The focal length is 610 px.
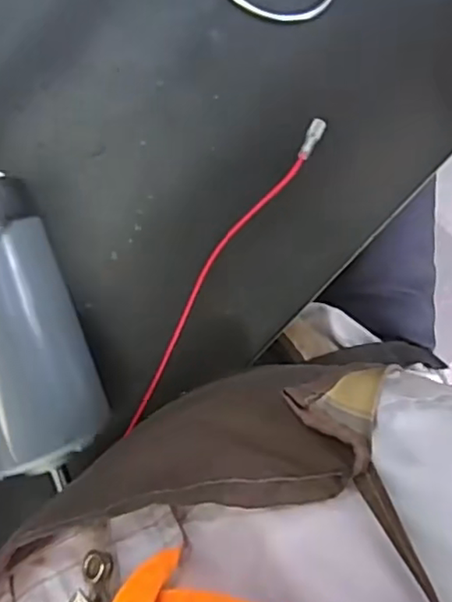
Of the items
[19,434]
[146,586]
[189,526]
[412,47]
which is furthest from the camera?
[412,47]

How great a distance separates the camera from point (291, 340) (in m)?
0.45

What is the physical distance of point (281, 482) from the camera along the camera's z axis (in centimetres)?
21.9

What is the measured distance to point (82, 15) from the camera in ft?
1.19

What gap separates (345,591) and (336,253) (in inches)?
9.46

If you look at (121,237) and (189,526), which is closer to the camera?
(189,526)

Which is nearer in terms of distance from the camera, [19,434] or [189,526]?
[189,526]

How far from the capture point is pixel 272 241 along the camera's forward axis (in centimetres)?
39.8

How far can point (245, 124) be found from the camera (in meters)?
0.39

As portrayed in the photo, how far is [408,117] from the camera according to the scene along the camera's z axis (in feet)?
1.28

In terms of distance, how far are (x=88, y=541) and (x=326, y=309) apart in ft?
0.97

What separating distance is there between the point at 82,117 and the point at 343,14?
0.18 m

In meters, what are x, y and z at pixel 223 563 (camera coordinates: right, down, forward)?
(-0.002, 0.090, 0.227)

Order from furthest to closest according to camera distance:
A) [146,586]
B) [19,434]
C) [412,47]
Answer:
[412,47], [19,434], [146,586]

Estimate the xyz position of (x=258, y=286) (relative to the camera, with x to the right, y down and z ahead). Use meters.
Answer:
(0.020, -0.011, 0.402)

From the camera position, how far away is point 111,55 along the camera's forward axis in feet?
1.21

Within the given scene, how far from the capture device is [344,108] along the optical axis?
1.263 feet

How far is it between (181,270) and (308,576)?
226mm

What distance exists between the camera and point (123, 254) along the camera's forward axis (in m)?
0.39

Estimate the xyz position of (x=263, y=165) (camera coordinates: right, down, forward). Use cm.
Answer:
(2.4, -8.8, 38.8)

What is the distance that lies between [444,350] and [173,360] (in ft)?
3.04

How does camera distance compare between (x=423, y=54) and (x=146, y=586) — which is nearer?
(x=146, y=586)

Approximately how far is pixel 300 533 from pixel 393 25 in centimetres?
30.9
